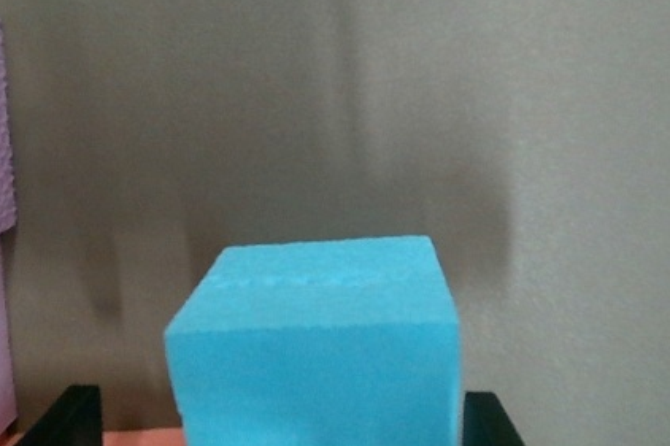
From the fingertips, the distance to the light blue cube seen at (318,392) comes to 5 centimetres.
